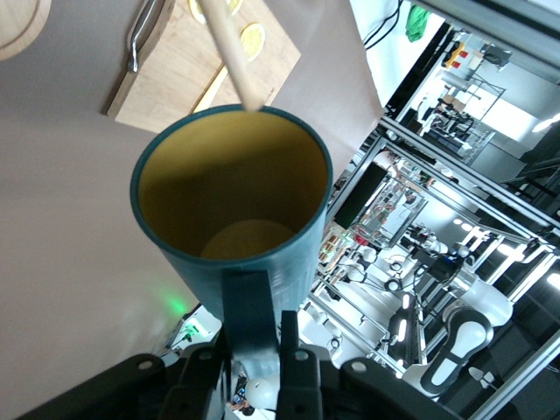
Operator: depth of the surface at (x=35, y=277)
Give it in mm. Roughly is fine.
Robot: 487
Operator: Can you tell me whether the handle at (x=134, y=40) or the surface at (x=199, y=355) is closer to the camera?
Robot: surface at (x=199, y=355)
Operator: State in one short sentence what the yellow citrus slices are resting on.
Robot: The yellow citrus slices are on a wooden cutting board.
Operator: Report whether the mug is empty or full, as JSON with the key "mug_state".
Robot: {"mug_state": "empty"}
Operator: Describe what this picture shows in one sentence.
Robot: A robot gripper holds a blue-green mug with a yellowish inside near a table with a wooden cutting board and lemon slices, with a lab of metal frames and a robot arm in the background.
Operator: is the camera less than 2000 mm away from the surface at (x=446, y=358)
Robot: Yes.
